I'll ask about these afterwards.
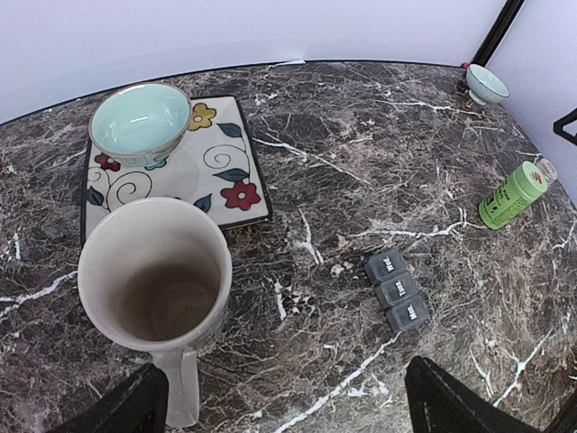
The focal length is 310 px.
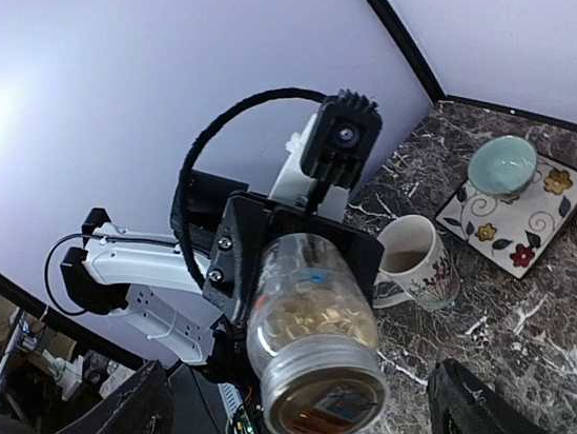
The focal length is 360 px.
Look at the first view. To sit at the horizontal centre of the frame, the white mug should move right.
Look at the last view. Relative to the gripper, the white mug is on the right.
